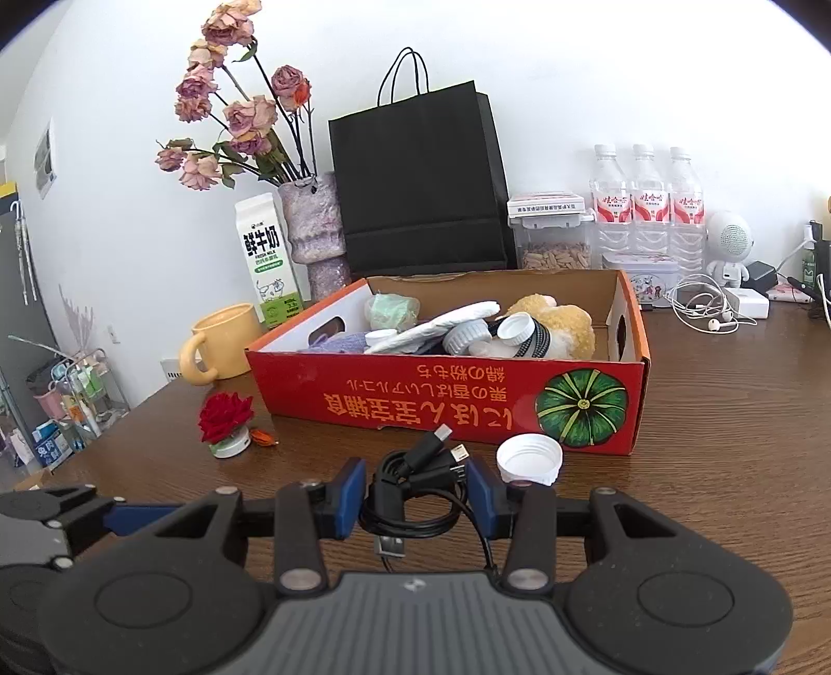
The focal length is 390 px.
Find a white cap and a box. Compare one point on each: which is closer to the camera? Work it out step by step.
White cap: at (518, 326), depth: about 29.5 cm
Box: at (486, 399), depth: about 25.1 cm
Comparison: 25.1 < 29.5
Answer: box
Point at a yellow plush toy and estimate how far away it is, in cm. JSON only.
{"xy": [570, 324], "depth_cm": 30.5}
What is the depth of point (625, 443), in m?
0.22
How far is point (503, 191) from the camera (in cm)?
51.1
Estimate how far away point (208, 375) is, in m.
0.45
